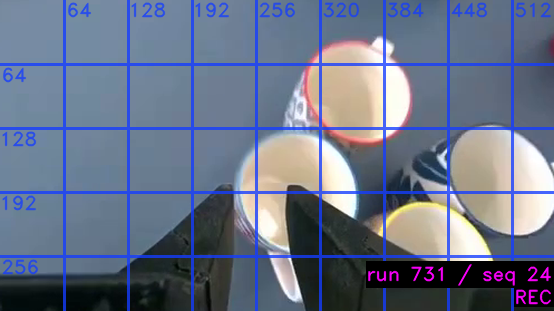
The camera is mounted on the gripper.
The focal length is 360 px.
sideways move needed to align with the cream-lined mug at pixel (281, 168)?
right by 2.9 cm

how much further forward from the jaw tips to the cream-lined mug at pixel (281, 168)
15.2 cm

